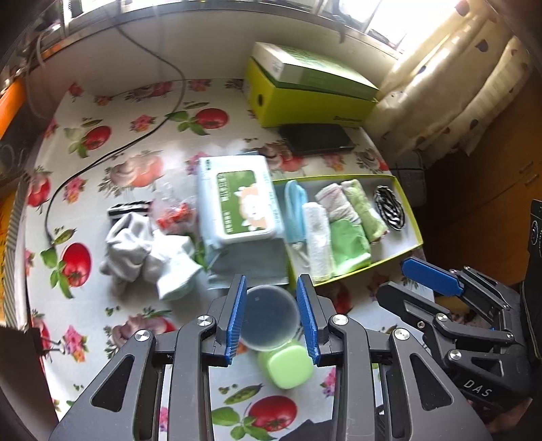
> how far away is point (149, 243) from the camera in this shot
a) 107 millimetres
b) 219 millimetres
b) 219 millimetres
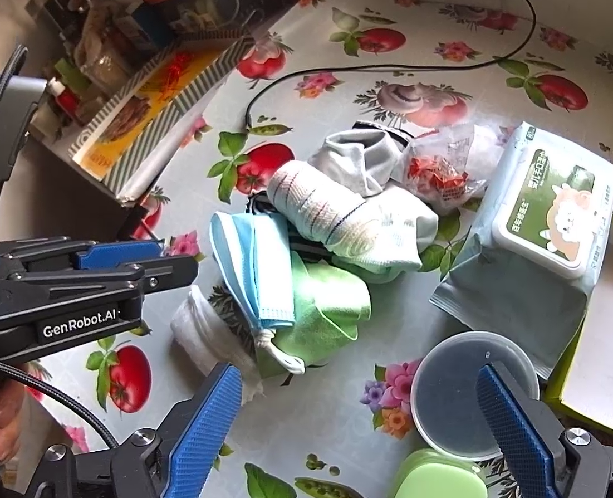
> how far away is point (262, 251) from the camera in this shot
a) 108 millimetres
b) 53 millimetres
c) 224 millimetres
c) 224 millimetres
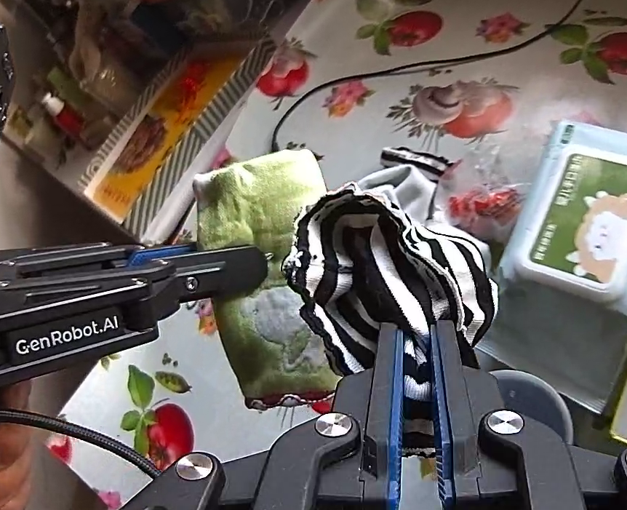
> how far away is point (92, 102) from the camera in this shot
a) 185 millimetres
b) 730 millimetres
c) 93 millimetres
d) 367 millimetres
b) 730 millimetres
